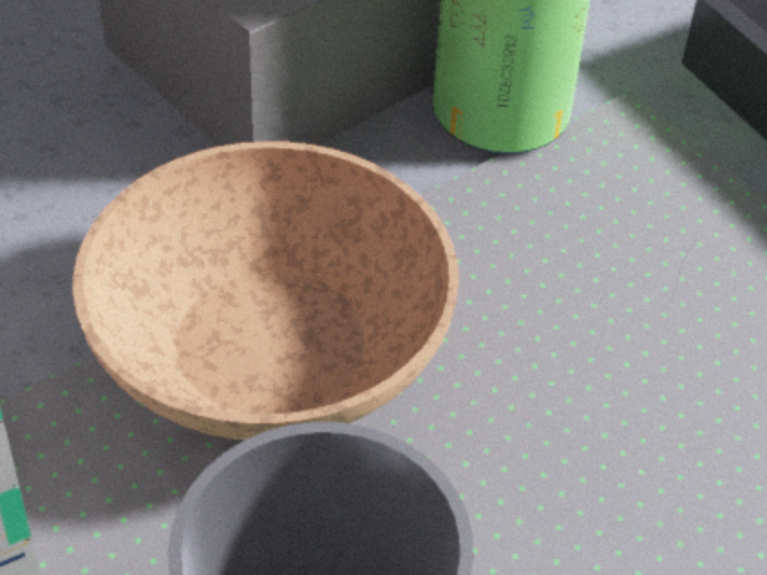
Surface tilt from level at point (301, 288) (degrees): 0°
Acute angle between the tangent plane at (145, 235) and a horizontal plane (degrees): 56°
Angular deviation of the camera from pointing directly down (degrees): 42°
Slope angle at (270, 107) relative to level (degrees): 90°
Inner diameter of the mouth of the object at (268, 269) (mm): 111 mm
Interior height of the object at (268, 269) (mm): 34 mm
